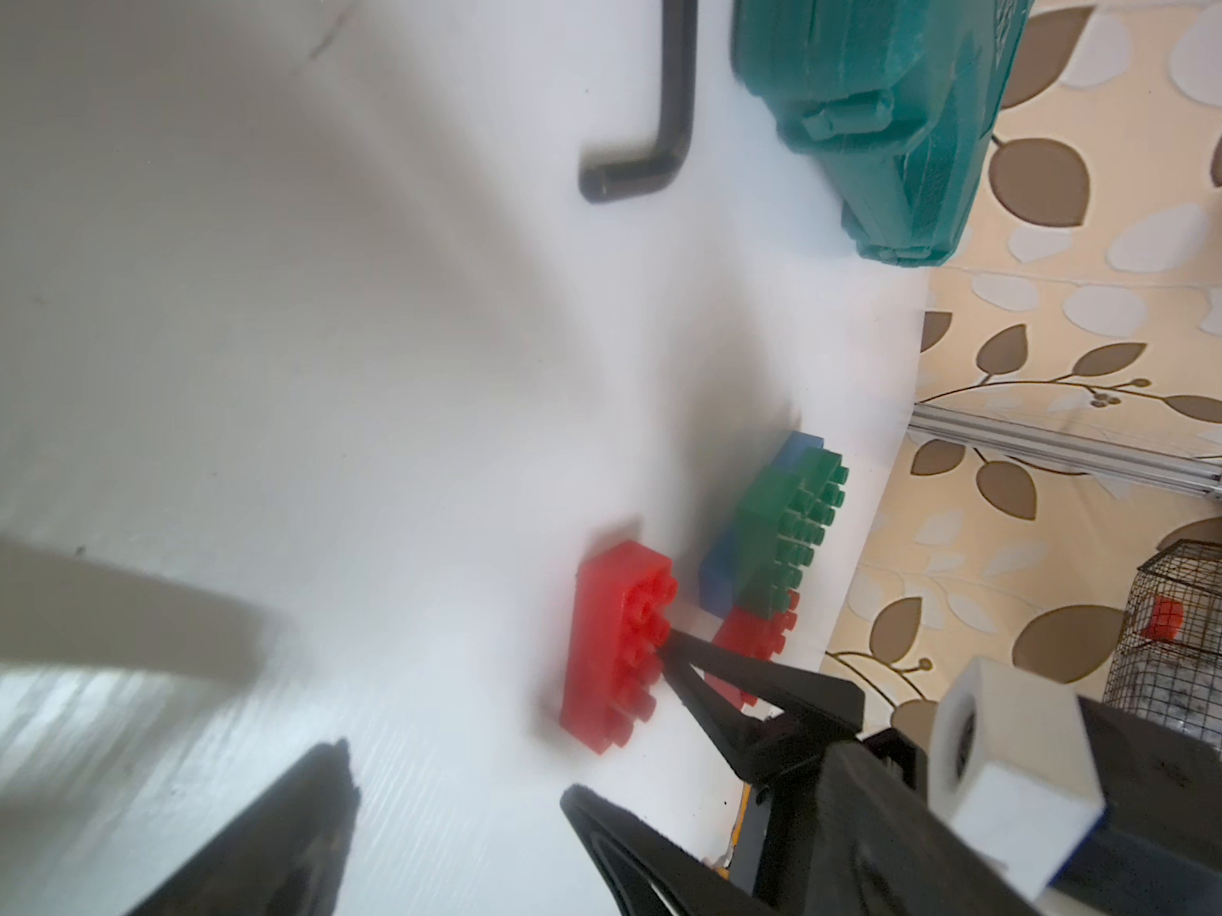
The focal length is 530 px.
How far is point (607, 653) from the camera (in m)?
0.18
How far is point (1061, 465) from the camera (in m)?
0.78
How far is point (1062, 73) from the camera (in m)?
0.42
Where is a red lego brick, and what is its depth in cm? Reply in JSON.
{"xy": [625, 584], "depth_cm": 17.1}
